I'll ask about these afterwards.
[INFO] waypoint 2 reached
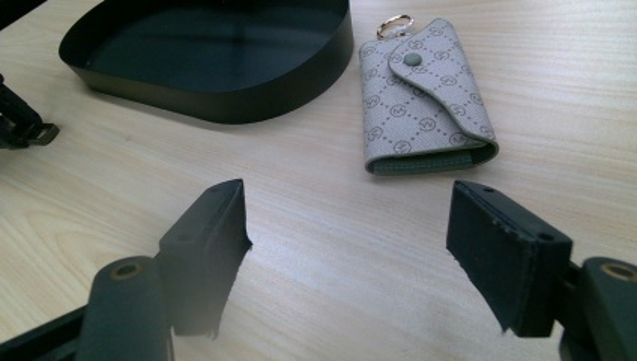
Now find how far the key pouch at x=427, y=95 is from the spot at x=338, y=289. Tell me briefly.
11.2 cm
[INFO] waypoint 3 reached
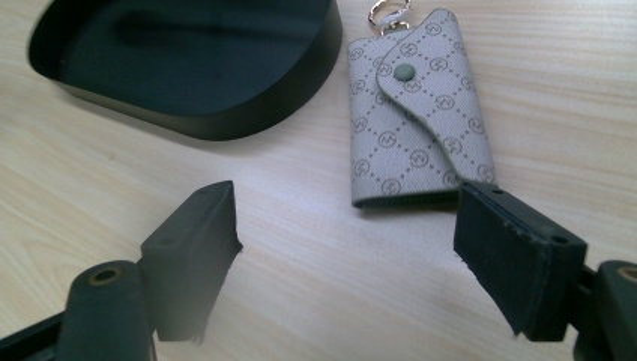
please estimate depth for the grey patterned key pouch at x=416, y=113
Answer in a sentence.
That's 15.1 cm.
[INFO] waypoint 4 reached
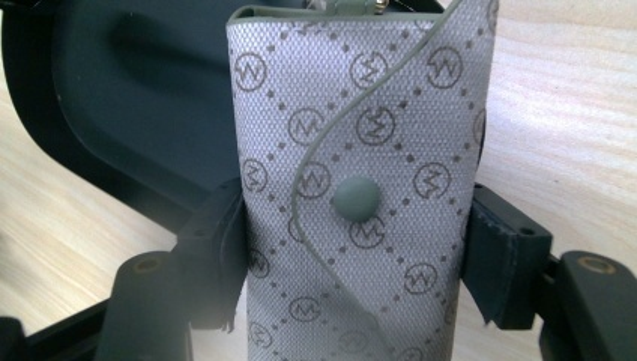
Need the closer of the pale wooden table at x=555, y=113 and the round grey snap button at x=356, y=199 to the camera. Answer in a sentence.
The round grey snap button sits closer.
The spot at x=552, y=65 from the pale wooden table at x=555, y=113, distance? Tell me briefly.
Approximately 2.0 cm.
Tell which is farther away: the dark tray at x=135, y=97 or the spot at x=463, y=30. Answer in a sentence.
I think the dark tray at x=135, y=97.
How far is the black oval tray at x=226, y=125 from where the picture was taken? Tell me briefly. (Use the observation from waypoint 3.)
About 19.8 cm.
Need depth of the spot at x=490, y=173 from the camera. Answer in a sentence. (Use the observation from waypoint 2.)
I'd say 16.7 cm.
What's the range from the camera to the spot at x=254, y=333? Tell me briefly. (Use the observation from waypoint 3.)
Roughly 15.8 cm.
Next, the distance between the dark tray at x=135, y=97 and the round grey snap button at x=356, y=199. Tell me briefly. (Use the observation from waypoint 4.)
Roughly 20.1 cm.
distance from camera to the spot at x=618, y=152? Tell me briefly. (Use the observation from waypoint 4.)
13.3 cm.
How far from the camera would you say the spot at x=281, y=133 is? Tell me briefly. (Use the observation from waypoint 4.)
Somewhere near 7.0 cm.
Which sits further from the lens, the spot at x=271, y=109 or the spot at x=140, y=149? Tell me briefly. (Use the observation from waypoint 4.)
Probably the spot at x=140, y=149.
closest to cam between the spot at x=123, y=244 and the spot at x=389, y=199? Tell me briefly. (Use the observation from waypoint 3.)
The spot at x=389, y=199.
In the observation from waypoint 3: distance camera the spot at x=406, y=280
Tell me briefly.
Close to 14.9 cm.
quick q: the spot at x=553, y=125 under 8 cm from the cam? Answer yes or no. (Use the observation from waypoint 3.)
No.
